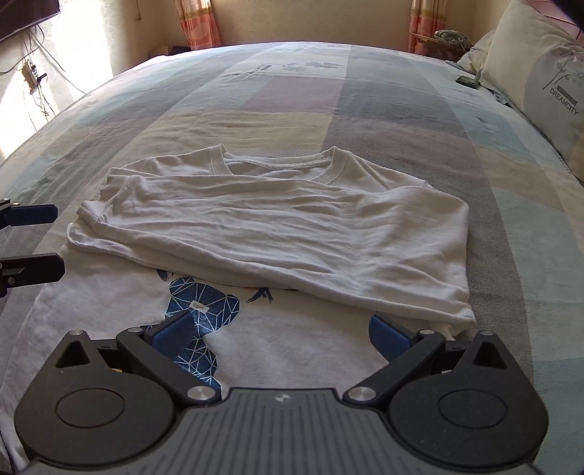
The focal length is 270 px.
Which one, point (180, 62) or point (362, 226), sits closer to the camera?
point (362, 226)

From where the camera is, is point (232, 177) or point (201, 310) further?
point (232, 177)

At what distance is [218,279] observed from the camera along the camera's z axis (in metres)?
0.22

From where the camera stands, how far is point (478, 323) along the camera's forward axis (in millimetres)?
178

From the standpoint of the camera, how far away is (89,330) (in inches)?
7.29

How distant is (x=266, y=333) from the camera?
18.7cm

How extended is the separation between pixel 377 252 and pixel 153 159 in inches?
12.62

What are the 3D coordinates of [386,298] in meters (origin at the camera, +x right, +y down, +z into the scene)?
(0.069, 0.043, 0.185)

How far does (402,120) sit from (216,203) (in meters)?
0.34

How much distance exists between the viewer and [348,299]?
19.3 centimetres

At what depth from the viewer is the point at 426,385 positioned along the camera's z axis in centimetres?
5.6

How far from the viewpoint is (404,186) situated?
26.0 cm

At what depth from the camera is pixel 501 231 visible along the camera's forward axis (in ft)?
0.80

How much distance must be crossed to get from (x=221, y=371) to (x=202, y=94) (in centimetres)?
57.5

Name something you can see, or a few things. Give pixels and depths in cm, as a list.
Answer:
- T-shirt (292, 227): 25.3 cm

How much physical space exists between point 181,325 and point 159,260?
14.0 centimetres

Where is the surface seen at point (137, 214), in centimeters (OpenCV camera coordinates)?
(-17.7, -2.8, 27.8)

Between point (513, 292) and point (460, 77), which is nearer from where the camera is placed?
point (513, 292)
